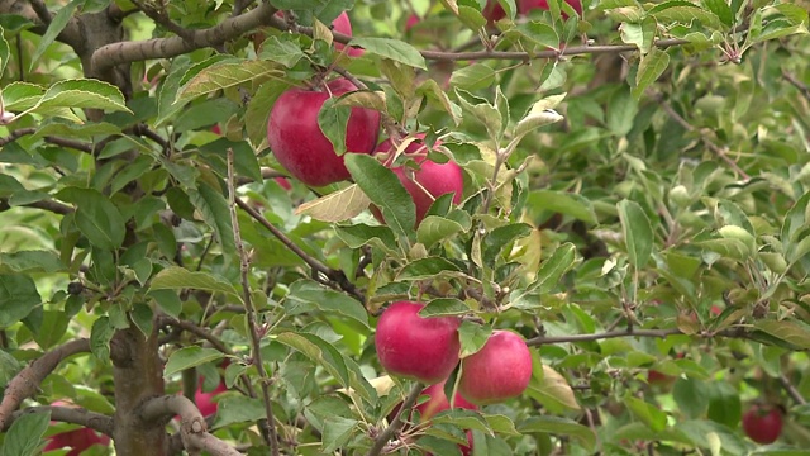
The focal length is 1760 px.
range to the green leaf seen at (227, 77) (cm):
116.6
the pair of apples seen at (361, 138) camera depth (cm):
118.6
the spot at (495, 373) range from camera (cm):
122.6
the tree branch seen at (304, 255) depth value (cm):
137.7
line length the pair of apples seen at (361, 138) to the green leaf seen at (227, 77) (cm):
9.9
depth to the spot at (103, 175) (cm):
137.3
